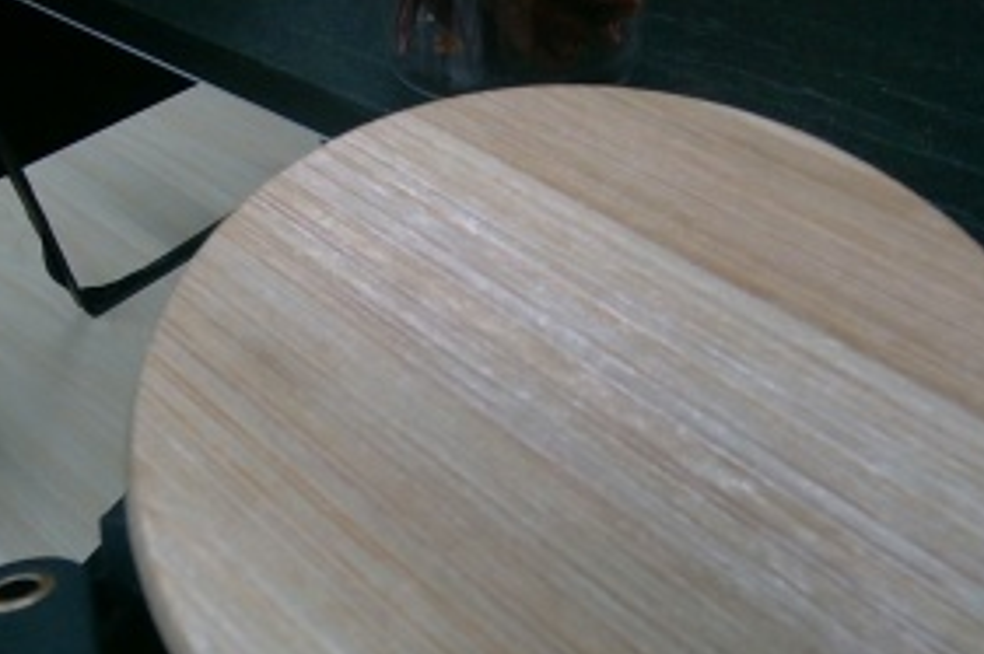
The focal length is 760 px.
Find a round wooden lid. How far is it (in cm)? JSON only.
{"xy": [625, 494], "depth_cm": 6.7}
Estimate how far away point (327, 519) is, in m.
0.066
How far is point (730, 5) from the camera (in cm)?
21.9
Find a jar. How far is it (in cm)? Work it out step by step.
Location: (502, 22)
Edge pixels: (397, 27), (635, 27)
Apparent size = 635 - 397 = 238 px
True size ≈ 5.5 cm
Depth = focal length × true size / apparent size = 760 × 5.5 / 238 = 17.6 cm
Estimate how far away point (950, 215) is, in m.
0.152
